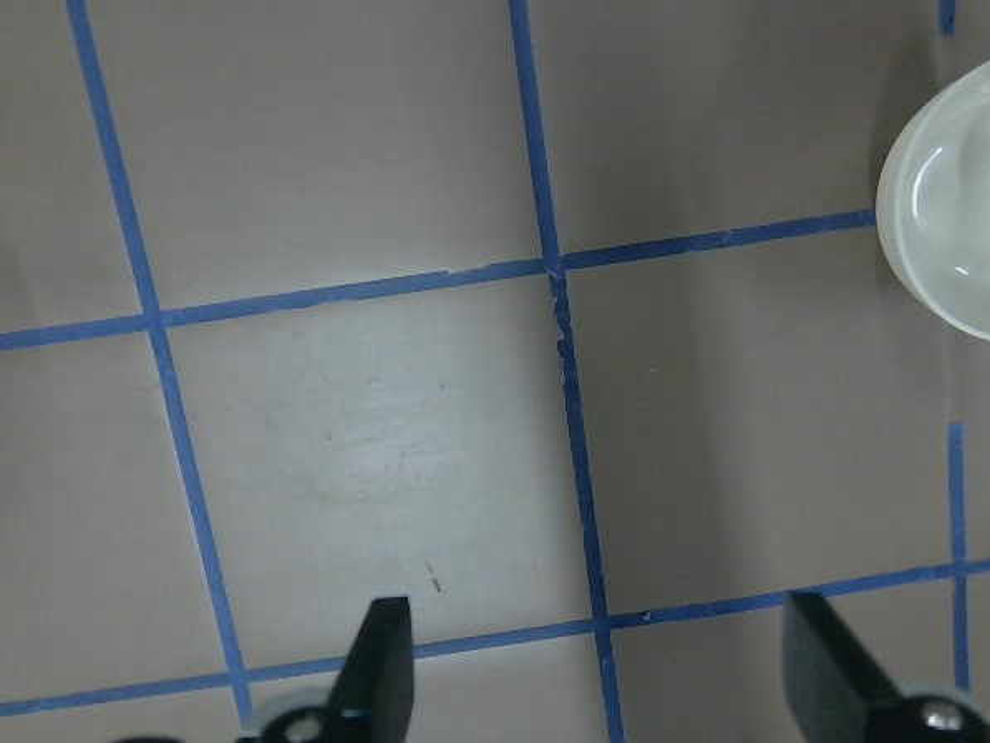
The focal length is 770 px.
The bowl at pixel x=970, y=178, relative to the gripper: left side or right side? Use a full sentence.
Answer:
Relative to the gripper, the bowl at pixel x=970, y=178 is on the right.
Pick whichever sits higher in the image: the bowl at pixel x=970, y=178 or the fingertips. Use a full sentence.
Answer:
The bowl at pixel x=970, y=178 is higher in the image.
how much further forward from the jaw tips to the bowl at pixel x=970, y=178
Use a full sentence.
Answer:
In the gripper's forward direction, the gap from the tips to the bowl at pixel x=970, y=178 measures 31.6 cm.
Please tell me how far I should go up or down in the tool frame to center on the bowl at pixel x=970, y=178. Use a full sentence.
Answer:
The gripper's vertical error to the bowl at pixel x=970, y=178, expressed in its own frame, is 12.4 cm up.
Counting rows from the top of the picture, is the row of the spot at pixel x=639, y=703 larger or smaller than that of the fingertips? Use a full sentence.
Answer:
The row number is larger for the spot at pixel x=639, y=703.
